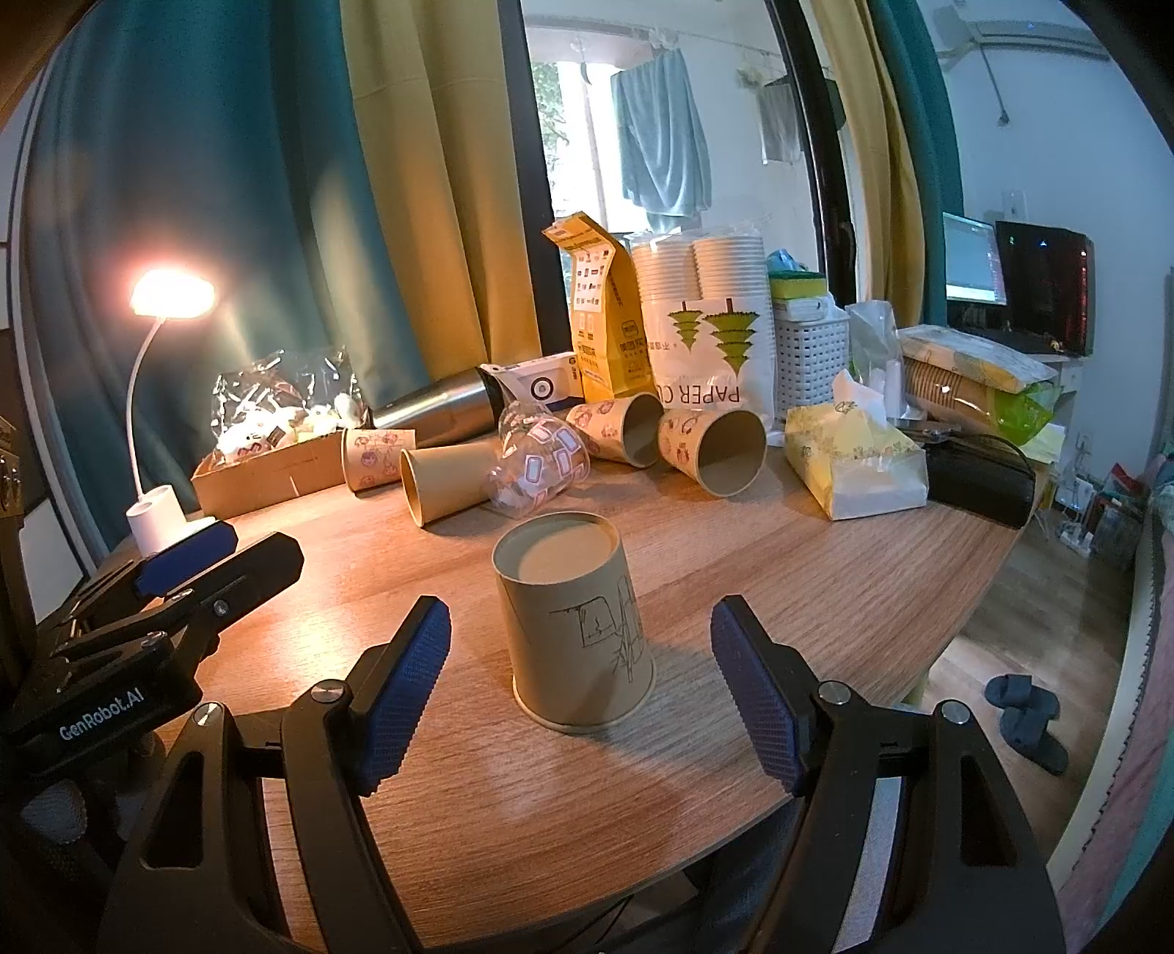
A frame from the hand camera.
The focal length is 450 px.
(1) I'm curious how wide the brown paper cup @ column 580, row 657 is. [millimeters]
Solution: 55 millimeters.
